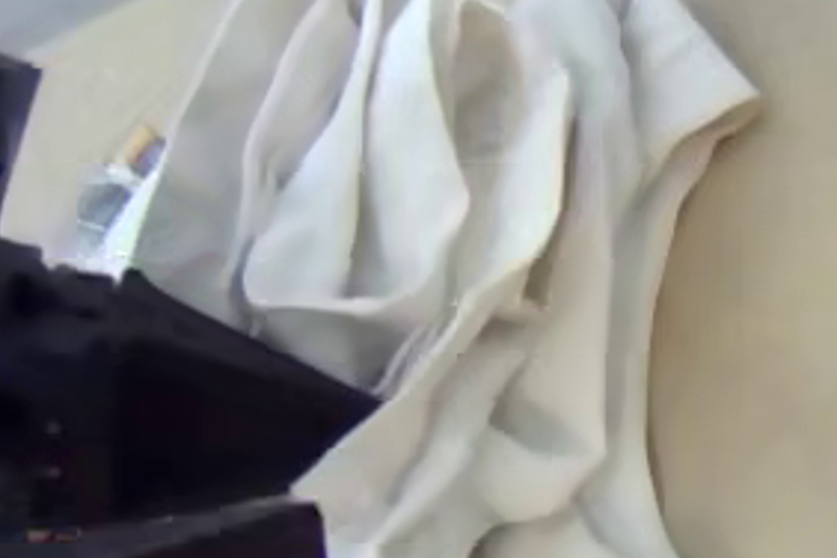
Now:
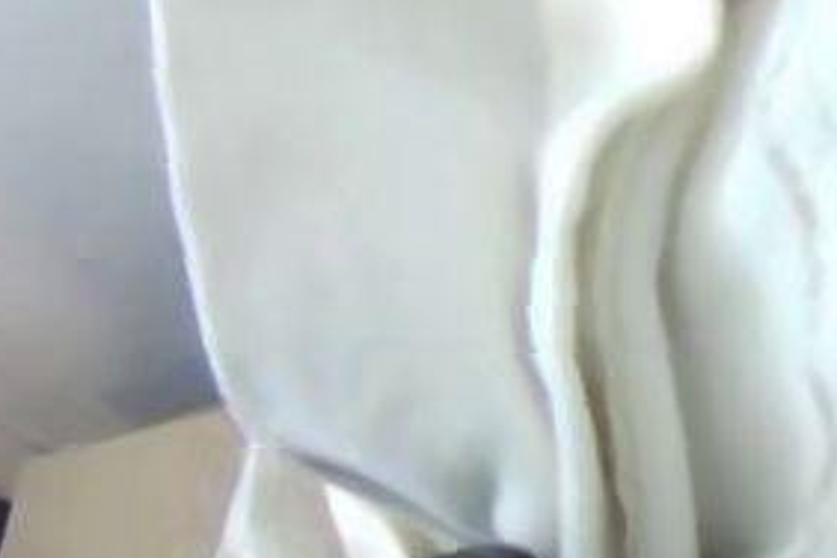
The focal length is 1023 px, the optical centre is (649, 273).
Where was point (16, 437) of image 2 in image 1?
out of view
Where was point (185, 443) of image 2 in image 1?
out of view
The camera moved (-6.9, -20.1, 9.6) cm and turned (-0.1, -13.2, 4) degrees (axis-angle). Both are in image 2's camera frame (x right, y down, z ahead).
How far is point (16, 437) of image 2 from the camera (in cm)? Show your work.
In image 1: out of view, so can't triangulate
Depth ≈ 118.4 cm
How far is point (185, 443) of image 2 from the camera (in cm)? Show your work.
In image 1: out of view, so can't triangulate
Depth ≈ 63.0 cm
